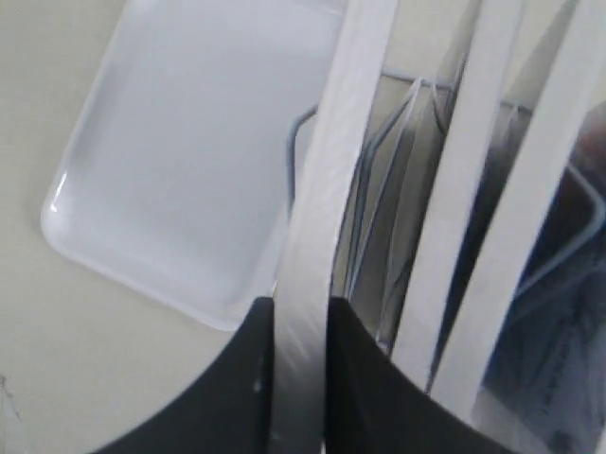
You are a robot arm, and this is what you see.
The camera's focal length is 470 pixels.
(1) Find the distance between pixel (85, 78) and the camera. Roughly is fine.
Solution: approximately 39 cm
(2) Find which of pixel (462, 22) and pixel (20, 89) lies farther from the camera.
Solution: pixel (20, 89)
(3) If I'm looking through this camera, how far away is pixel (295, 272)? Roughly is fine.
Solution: approximately 10 cm
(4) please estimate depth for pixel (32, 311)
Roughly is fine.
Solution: approximately 37 cm
